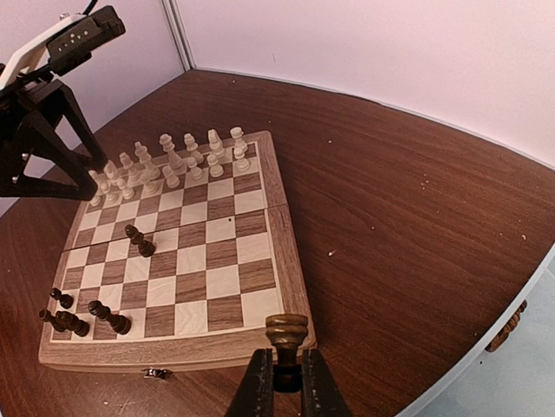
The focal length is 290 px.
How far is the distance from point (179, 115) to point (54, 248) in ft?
1.081

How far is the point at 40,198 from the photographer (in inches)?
17.01

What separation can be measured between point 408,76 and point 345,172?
221 millimetres

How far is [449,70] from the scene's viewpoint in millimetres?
364

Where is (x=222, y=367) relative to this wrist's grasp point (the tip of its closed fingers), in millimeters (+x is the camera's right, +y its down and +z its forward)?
(-51, 79, 124)

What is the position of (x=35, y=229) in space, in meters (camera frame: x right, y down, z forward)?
(-0.417, 0.040, 0.375)

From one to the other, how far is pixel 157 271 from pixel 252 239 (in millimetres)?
100

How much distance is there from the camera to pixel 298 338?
9.1 centimetres

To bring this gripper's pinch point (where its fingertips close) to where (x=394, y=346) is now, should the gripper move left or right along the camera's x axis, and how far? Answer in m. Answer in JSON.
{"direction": "right", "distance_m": 0.091}

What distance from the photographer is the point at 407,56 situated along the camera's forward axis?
395 mm

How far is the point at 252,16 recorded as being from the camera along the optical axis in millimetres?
517

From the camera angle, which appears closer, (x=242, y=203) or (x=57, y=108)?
(x=57, y=108)

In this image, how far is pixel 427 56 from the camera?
0.372 m

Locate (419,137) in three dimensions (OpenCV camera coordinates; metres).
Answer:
(0.197, -0.097, 0.383)

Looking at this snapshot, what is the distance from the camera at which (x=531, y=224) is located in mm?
259

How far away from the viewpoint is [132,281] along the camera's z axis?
0.260m

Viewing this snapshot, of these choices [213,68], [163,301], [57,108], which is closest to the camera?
[57,108]

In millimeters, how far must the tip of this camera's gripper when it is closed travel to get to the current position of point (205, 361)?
145

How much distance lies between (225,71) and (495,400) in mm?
787

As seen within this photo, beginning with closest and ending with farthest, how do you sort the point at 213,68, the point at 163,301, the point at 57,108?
the point at 57,108
the point at 163,301
the point at 213,68

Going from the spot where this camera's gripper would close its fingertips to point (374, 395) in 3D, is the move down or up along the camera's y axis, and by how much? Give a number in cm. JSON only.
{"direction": "down", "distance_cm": 9.2}

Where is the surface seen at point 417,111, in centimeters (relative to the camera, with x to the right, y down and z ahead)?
(23.3, -16.1, 45.1)

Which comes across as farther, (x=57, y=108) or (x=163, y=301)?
(x=163, y=301)

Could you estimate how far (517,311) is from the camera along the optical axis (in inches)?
7.36

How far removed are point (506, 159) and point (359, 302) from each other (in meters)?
0.307

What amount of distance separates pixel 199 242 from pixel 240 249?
44 millimetres

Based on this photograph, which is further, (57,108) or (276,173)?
(276,173)
